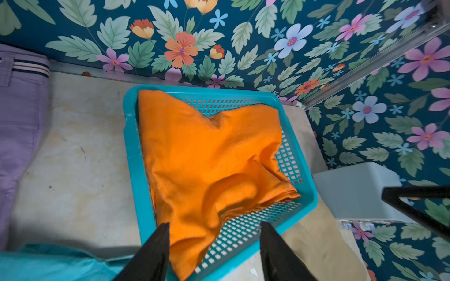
What side-to-side motion aligns the claw with the turquoise cloth located at (41, 261) (cm)? A rough figure will do. -> 20 to the left
If I wanted my jaws lined up with the teal basket located at (235, 246), how far would I slide sideways (cm)? A rough figure will do. -> 2 to the right
Is the gripper going to be short of the teal basket located at (235, 246) even after moving 10 cm in the direction it points? -> No
Identify whether the end effector should move up or down in the wrist image to point at the turquoise cloth located at (41, 261). -> down
